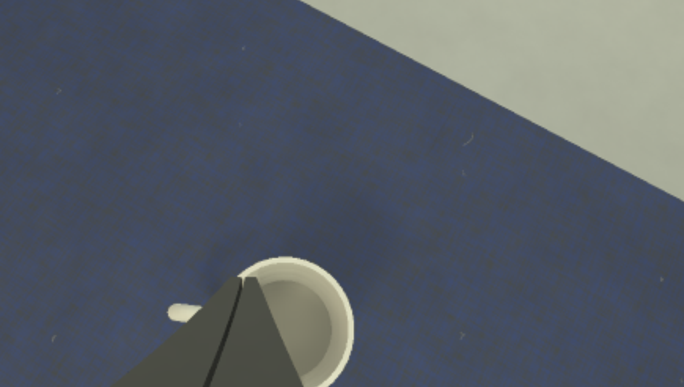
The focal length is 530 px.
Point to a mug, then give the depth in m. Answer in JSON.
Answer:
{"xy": [302, 316], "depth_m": 0.399}

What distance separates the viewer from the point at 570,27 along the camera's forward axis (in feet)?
4.348

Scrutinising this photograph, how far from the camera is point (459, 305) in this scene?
41.9 cm

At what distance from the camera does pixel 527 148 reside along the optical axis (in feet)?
1.503

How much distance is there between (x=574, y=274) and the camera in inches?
17.14

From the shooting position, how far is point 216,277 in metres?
0.403

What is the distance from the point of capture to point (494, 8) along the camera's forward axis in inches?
51.88

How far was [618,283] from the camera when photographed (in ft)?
1.435

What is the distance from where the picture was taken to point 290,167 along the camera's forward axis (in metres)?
0.431
